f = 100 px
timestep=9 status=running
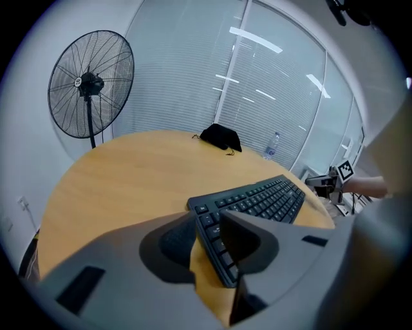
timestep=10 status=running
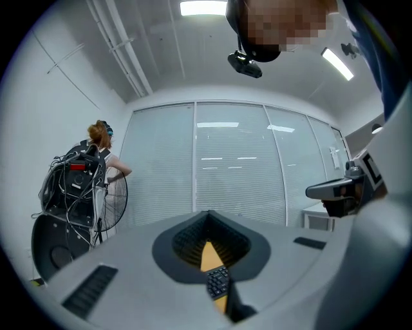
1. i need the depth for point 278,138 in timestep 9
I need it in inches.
22.5
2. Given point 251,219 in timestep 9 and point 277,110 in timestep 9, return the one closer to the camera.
point 251,219 in timestep 9
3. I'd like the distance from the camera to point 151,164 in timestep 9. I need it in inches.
10.3
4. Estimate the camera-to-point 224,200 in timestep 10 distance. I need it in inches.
38.5
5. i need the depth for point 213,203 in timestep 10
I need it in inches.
38.4
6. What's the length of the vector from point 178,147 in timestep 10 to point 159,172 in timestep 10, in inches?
14.6
